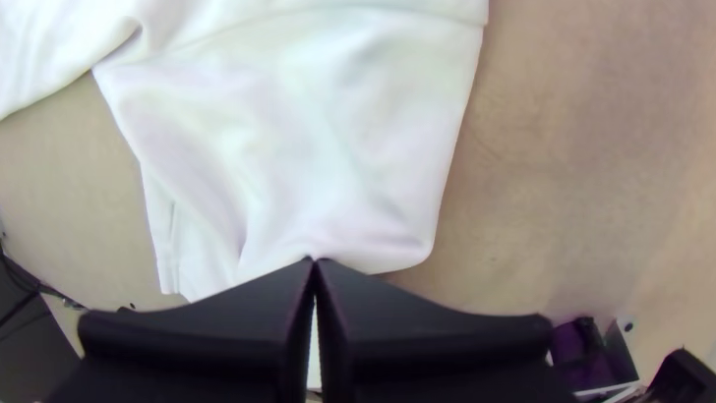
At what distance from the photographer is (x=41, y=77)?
0.14m

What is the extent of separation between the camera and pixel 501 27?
11.4 cm

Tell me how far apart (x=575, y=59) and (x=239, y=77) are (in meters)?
0.14

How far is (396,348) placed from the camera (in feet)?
0.13

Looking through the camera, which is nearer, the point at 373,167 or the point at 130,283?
the point at 373,167

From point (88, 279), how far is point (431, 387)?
35.4 cm

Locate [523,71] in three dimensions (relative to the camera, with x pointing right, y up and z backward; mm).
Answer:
(70, 52, -121)

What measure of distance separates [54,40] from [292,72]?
165mm

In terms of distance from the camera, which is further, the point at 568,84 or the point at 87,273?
the point at 87,273

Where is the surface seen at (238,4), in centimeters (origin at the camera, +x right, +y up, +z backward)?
(-4.6, 7.9, -11.3)

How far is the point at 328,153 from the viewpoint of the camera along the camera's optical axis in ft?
0.44

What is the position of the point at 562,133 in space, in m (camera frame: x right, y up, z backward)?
(0.092, 0.028, -0.129)

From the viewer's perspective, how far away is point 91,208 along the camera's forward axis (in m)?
0.20

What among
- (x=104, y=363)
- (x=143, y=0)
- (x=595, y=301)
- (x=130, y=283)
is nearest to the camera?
(x=104, y=363)

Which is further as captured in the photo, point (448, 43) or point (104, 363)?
point (448, 43)

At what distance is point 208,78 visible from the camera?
0.13 metres

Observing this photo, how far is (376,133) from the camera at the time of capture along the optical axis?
0.415 ft

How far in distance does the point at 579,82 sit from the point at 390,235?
0.11 meters

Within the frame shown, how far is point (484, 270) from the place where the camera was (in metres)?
0.17

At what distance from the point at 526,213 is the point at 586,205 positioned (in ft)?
0.11

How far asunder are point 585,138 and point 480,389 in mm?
135

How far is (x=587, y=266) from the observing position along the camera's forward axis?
156mm

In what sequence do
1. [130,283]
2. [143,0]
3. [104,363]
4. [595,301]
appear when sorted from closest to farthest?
[104,363], [143,0], [595,301], [130,283]
